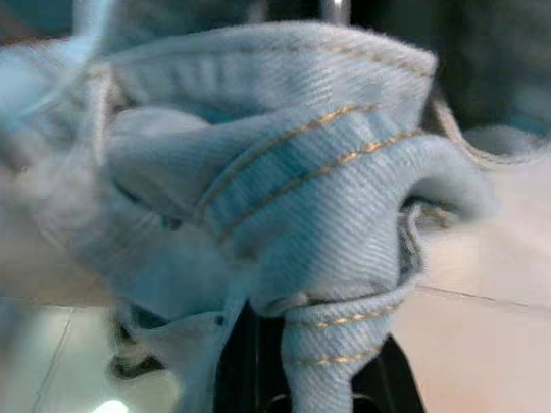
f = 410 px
(1) What distance separates the spot at pixel [339, 116] from the camera? Round it. Use a full sentence.
Solution: The distance from the camera to the spot at pixel [339, 116] comes out to 6 cm.
(2) What's the depth of the spot at pixel [6, 176] in this frame? Round it. Use a full sentence.
Solution: In camera coordinates, the spot at pixel [6, 176] has a depth of 14 cm.
(3) Depth estimate for the spot at pixel [319, 193], please. Round it. Use a full sentence.
Solution: The spot at pixel [319, 193] sits 6 cm from the camera.
